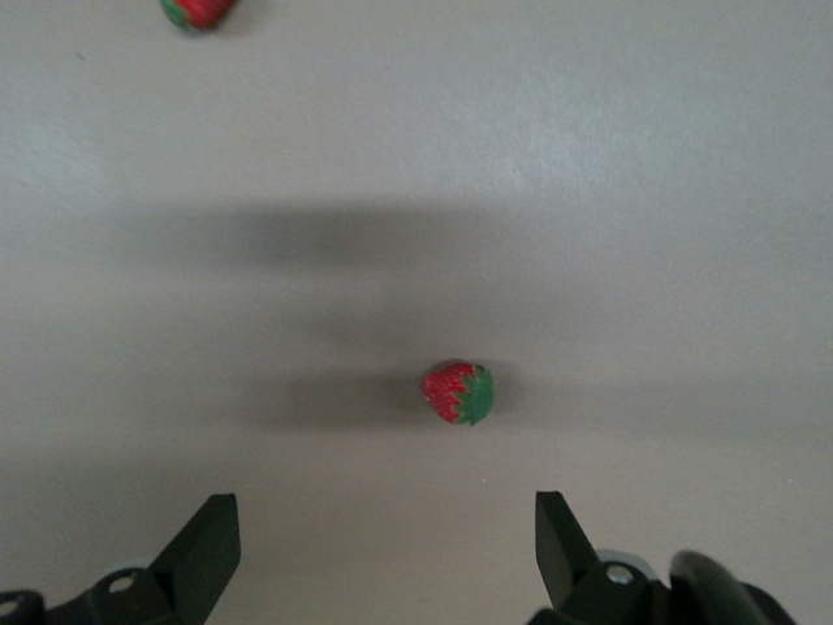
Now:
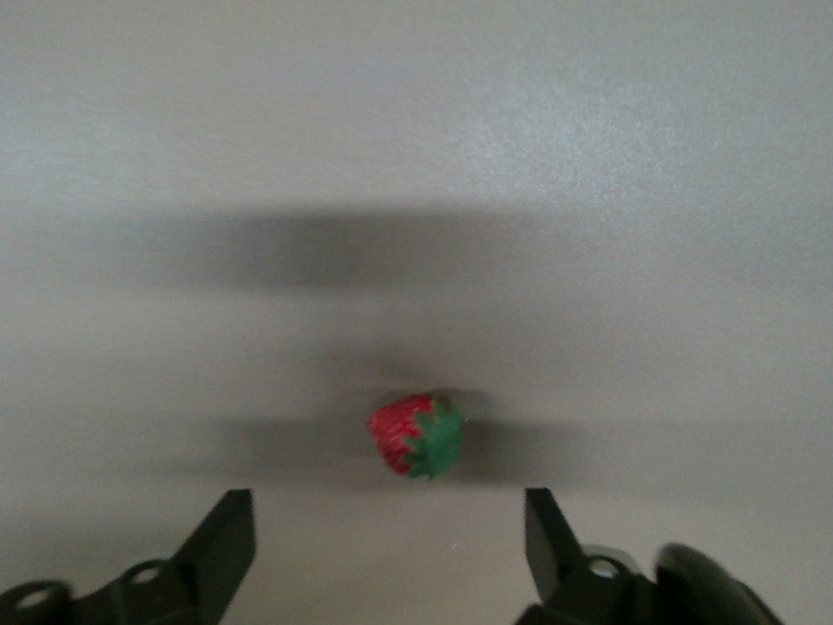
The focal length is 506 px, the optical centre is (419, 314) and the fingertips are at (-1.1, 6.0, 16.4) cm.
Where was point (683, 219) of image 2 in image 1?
[683, 212]
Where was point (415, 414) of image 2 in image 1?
[462, 376]
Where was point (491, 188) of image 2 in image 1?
[502, 184]
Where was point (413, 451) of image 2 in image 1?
[460, 403]
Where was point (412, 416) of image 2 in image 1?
[459, 378]
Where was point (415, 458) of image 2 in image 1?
[462, 409]
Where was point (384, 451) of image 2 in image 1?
[436, 404]
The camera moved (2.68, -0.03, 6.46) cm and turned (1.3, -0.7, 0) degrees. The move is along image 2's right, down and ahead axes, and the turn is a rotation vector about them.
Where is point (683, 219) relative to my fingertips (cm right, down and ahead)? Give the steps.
Match in image 1: (683, 212)
Lens distortion: small
Corrected for the turn = (683, 212) rotated by (-1.3, 0.7, 0) degrees = (690, 223)
Shift in x = 690 - 683 = 7 px, too small to triangulate
Depth ~ 18.1 cm
Right of the camera ~ 9.6 cm
Down from the camera ~ -3.4 cm
From the fingertips = (right, down, depth) - fingertips = (9.6, -3.4, 18.1) - (-1.1, 6.0, 16.4) = (10.7, -9.4, 1.7) cm
Would the fingertips close on that exact spot? no
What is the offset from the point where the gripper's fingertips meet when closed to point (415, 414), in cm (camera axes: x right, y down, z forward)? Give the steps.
Match in image 1: (462, 376)
Lens distortion: small
Corrected for the turn = (462, 376) rotated by (-1.3, 0.7, 0) degrees = (468, 388)
Shift in x = 468 - 415 = 53 px
Pixels from centre = 468 - 419 = 49 px
Depth = (focal length * move right - pixels from centre * move ahead) / shift = (506 * 2.68 - 49 * 6.46) / 53 = (1356.08 - 316.54) / 53 = 1039.54 / 53 = 19.6 cm
Right of the camera = (x - centre x) * depth / focal length = (415 - 419) * 19.6 / 506 = -0.2 cm
Down from the camera = (y - centre y) * depth / focal length = (414 - 314) * 19.6 / 506 = 3.9 cm
From the fingertips = (right, down, depth) - fingertips = (-0.2, 3.9, 19.6) - (-1.1, 6.0, 16.4) = (0.9, -2.1, 3.2) cm
Would the fingertips close on that exact spot? no
